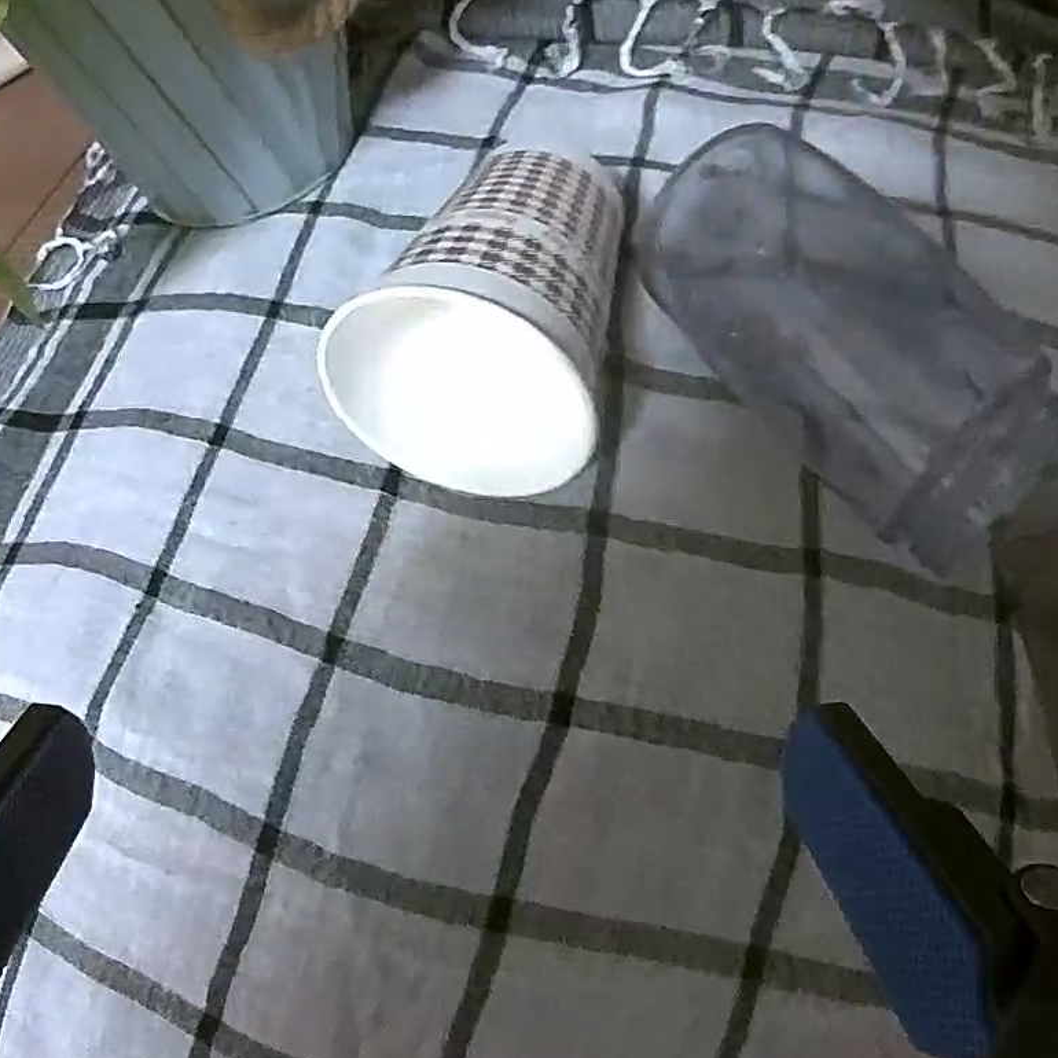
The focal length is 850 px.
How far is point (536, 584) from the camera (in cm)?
21.7
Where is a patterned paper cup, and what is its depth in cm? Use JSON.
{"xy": [465, 364], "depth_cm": 19.7}
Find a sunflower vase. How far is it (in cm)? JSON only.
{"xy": [221, 129], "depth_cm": 27.6}
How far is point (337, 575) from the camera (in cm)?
22.8
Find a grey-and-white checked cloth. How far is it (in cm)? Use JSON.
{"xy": [434, 972], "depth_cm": 16.9}
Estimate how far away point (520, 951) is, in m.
0.17
